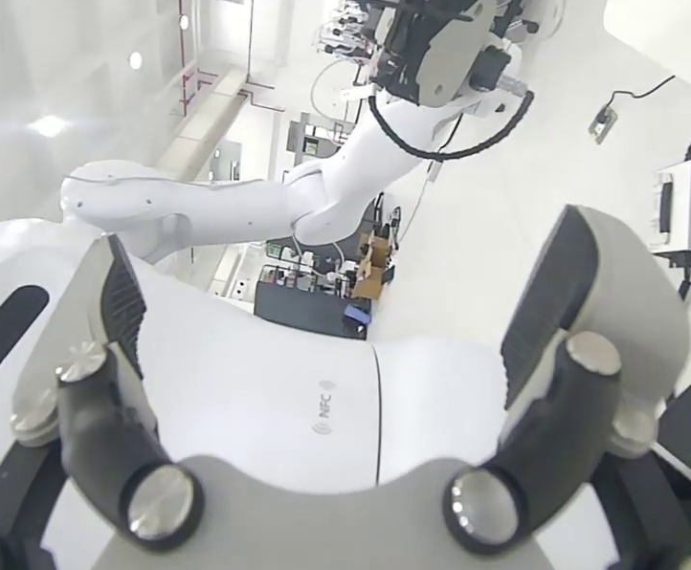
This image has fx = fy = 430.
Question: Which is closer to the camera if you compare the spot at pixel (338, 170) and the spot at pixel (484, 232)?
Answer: The spot at pixel (338, 170)

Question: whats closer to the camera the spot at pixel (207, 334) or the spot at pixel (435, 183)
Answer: The spot at pixel (207, 334)

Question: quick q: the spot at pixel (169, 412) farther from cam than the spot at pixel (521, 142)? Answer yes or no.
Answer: No

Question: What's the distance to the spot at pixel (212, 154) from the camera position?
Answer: About 21.2 ft

